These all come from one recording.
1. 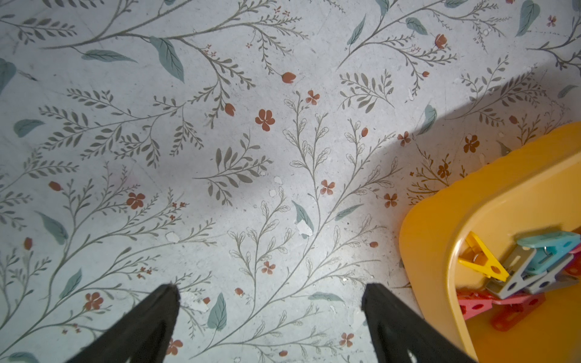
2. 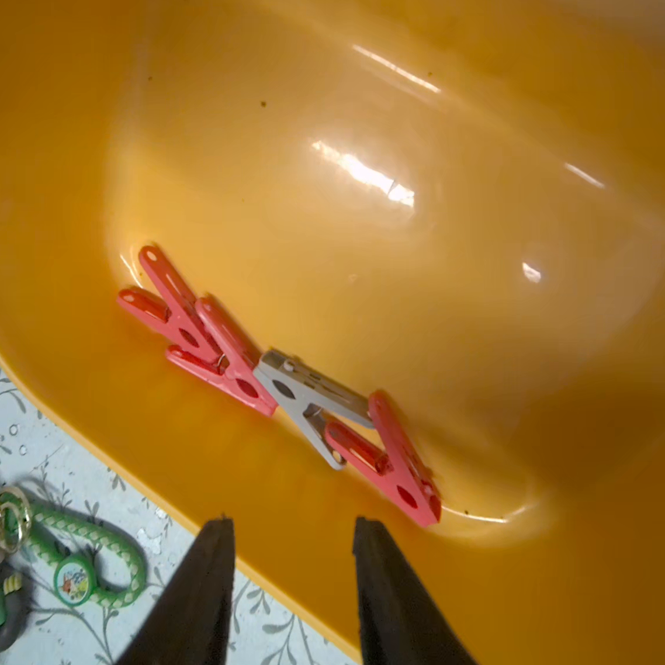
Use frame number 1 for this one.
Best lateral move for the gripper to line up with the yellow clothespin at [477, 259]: right.
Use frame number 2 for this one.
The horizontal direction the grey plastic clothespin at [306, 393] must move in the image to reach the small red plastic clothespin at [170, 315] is left.
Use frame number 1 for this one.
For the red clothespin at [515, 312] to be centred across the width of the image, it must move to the left.
